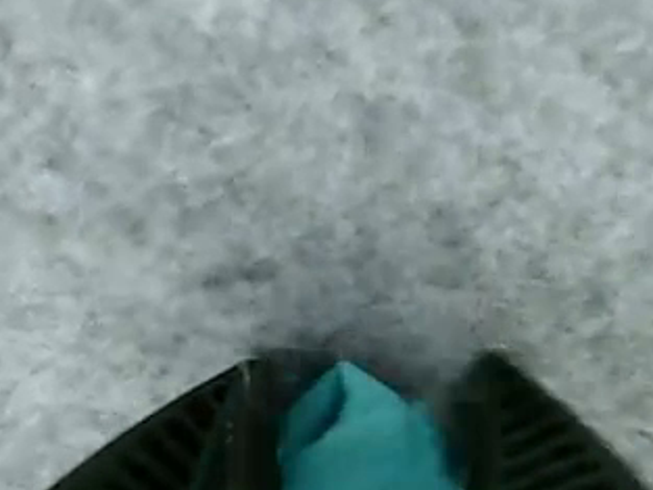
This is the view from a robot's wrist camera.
Query: Need the closer of point (34, 390) and point (34, 38) to the camera.
Result: point (34, 38)
Query: Give me the depth of point (336, 315). Answer in cm.
Result: 11.9 centimeters
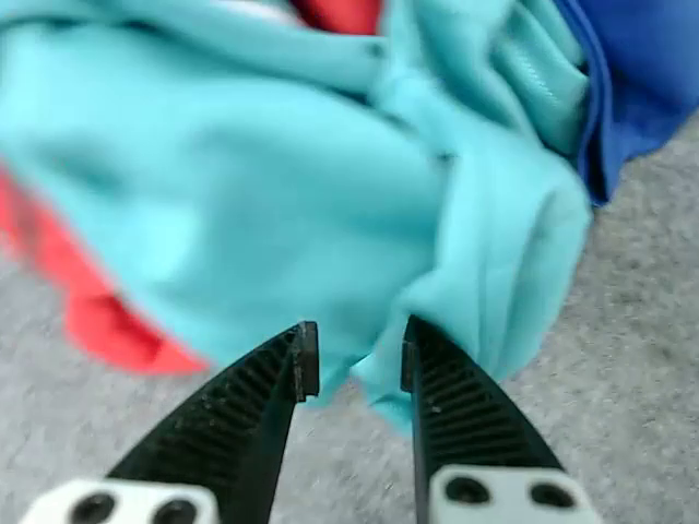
Query: Need the closer of point (252, 418) and the red shirt at (98, 318) to the camera.
Result: point (252, 418)
Query: Give me the depth of point (652, 443). Answer in cm.
Result: 20.4 centimeters
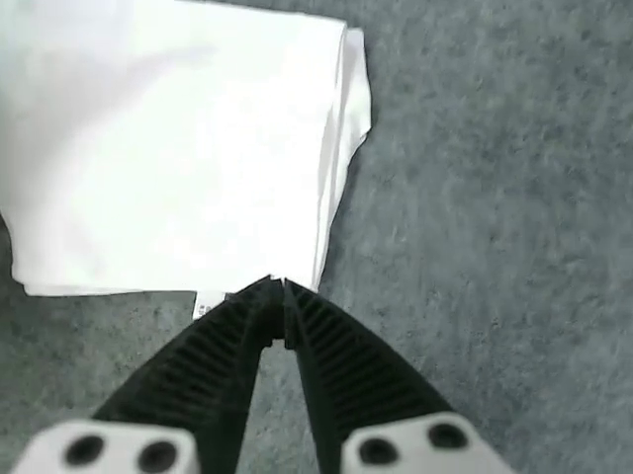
Query: Give me the depth of the white shirt at (178, 148). Answer in cm.
Result: 23.4 centimeters
